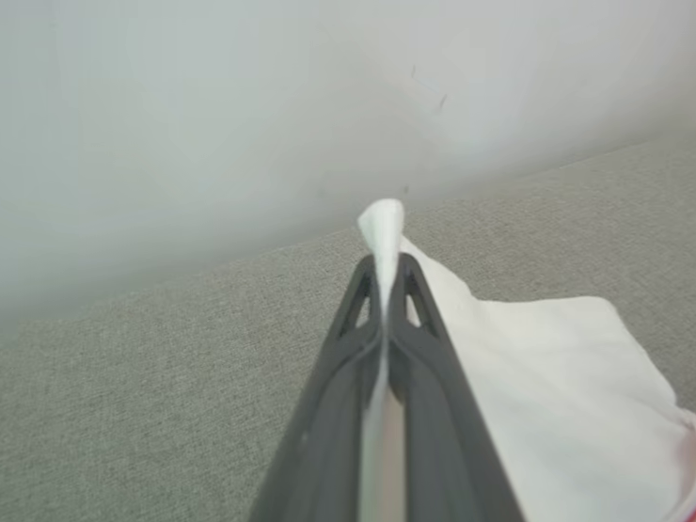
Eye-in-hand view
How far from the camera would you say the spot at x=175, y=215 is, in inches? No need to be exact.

15 in

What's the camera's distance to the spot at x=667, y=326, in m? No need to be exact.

0.23 m

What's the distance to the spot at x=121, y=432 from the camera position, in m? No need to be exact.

0.20 m

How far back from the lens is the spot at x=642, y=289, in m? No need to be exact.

0.25 m

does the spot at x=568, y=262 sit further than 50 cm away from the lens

No

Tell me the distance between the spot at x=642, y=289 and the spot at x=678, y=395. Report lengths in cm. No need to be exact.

7 cm

